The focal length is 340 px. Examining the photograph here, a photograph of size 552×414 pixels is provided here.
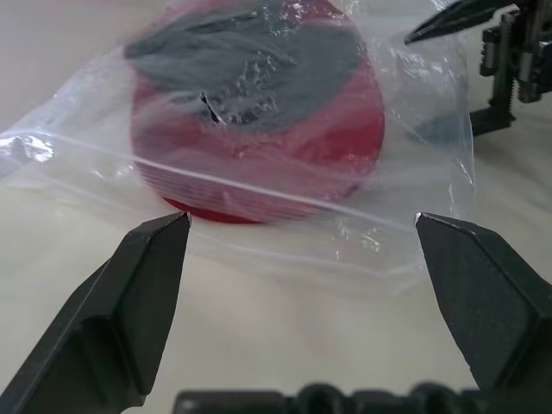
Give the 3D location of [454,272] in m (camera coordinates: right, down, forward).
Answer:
(0.044, 0.016, 0.083)

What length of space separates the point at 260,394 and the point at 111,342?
0.030 metres

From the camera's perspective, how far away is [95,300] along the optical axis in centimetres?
6.1

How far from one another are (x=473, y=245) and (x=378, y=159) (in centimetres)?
17.9

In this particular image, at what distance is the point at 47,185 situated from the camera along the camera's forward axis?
0.209 m

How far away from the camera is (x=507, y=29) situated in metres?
0.218

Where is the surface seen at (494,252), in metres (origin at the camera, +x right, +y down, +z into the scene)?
(0.047, 0.009, 0.072)

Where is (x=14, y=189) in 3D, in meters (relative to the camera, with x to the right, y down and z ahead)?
(-0.161, -0.012, 0.205)

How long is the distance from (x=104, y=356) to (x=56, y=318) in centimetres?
1.1

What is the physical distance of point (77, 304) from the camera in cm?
6.2

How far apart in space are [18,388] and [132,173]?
18.3 cm

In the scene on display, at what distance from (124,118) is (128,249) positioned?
199 mm

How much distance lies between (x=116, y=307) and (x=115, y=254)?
0.59 inches

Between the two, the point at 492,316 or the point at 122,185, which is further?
the point at 122,185

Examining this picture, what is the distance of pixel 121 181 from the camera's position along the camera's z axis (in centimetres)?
21.5

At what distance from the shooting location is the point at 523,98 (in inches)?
8.84

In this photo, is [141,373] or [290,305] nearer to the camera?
[141,373]

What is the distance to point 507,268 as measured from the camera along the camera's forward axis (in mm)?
67

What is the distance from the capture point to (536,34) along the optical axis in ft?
0.664

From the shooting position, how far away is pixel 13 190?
205mm

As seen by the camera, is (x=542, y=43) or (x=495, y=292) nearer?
(x=495, y=292)
